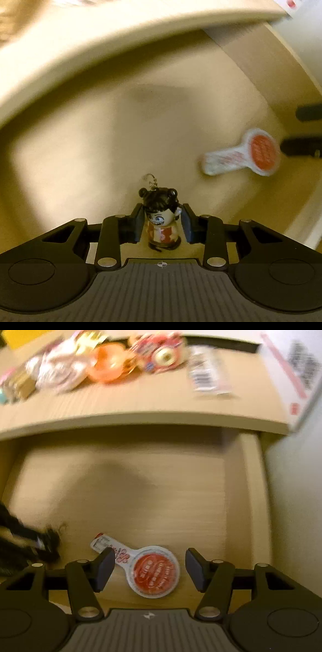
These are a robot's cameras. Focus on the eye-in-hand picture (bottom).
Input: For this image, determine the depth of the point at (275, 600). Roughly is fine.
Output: Approx. 6cm
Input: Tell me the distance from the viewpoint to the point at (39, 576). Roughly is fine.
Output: Approx. 7cm
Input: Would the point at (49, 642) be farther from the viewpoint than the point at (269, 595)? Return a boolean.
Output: False
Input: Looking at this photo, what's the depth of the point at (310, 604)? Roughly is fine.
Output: Approx. 5cm
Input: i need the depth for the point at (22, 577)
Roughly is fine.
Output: Approx. 7cm
